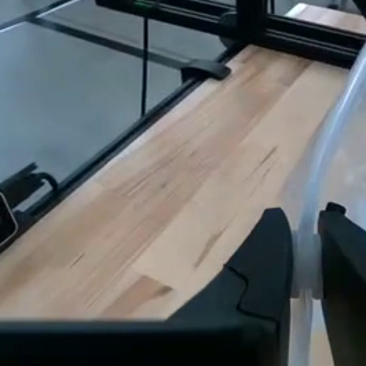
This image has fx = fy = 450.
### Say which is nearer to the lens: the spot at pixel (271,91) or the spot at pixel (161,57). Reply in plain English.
The closer one is the spot at pixel (271,91).

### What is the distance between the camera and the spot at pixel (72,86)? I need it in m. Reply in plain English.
It's 1.93m away.

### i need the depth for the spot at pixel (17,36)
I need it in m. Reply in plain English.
2.32m from the camera.

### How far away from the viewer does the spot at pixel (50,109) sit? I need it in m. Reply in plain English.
Roughly 1.82m.

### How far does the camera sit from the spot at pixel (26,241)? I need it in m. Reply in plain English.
Somewhere near 0.38m.

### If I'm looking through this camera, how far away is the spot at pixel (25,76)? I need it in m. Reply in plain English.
Looks like 2.03m.

